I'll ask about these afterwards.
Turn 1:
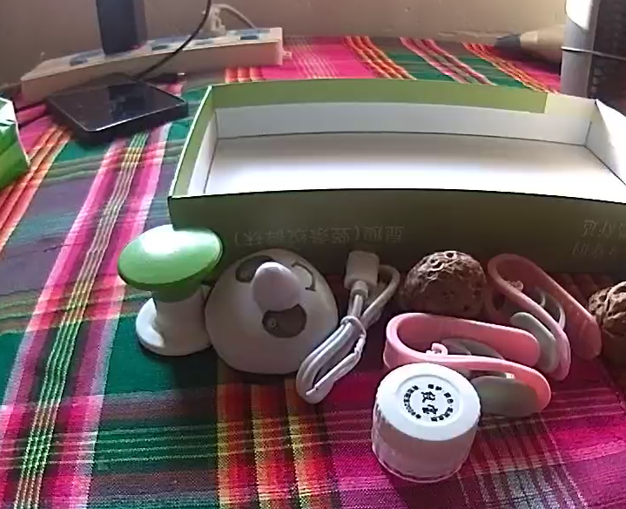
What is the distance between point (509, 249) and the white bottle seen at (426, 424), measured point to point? Roughly 103 mm.
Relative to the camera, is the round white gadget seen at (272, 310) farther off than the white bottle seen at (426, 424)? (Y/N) Y
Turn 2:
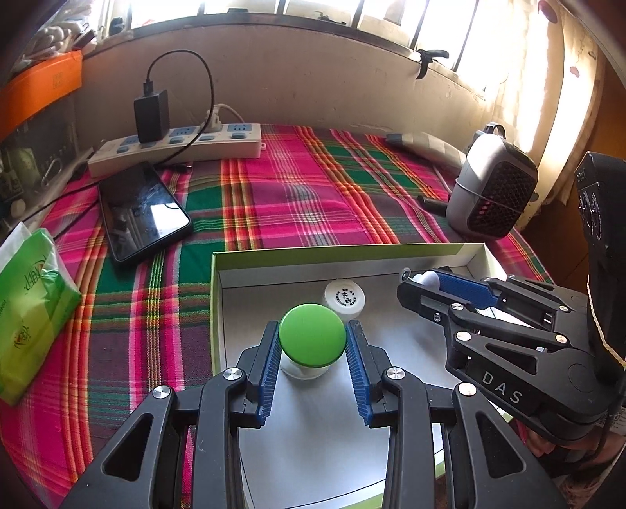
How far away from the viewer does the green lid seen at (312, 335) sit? I'd say 110 mm.
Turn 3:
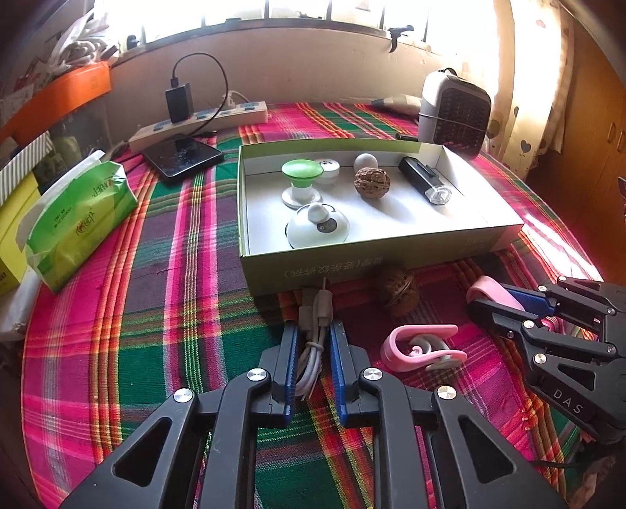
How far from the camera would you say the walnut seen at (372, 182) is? I'd say 191 mm.
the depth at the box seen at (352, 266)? About 141 mm from the camera.
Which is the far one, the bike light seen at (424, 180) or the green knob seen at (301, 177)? The bike light is more distant.
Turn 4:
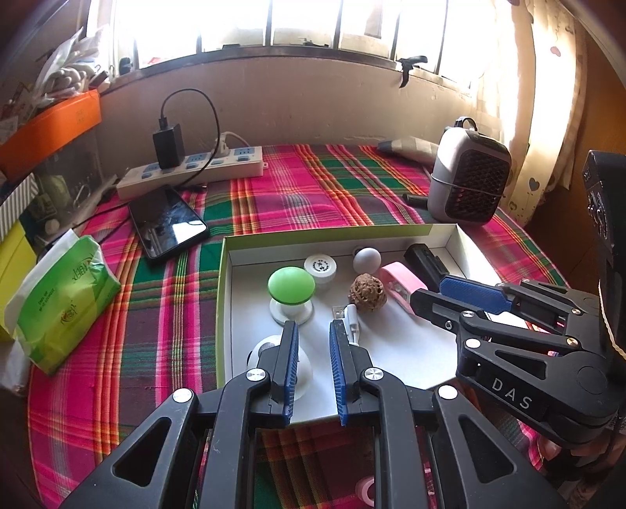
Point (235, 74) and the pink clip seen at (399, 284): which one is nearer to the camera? The pink clip seen at (399, 284), I think.
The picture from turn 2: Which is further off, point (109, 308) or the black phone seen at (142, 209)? It's the black phone seen at (142, 209).
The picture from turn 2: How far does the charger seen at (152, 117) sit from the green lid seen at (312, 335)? Around 312 mm.
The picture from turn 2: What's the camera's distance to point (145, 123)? I'd say 210 mm.
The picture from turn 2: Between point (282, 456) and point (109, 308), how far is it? 149 mm or so.
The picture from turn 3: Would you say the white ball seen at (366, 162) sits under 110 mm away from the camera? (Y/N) N
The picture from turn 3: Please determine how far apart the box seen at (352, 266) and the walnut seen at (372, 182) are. Close to 91 mm.
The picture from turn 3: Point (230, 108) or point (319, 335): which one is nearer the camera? Point (319, 335) is closer.
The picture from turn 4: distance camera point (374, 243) 227 mm.
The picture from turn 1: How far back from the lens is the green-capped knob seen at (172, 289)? It's roughly 153 mm from the lens.
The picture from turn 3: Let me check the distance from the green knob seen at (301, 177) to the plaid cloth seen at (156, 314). I get 141 mm.
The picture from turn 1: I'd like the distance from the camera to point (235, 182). 264 mm from the camera.
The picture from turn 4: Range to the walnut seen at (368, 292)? Roughly 173 mm from the viewpoint.
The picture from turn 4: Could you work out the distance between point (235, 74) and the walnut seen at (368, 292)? roughly 469 mm
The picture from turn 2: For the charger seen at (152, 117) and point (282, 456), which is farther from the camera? The charger seen at (152, 117) sits farther back.
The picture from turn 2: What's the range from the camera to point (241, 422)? Somewhere near 65 mm.
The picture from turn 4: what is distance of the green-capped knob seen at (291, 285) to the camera Maybe 165 mm.
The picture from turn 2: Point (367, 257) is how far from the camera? Estimated at 167 mm.
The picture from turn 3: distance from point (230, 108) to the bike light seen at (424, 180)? I'd say 341 mm.
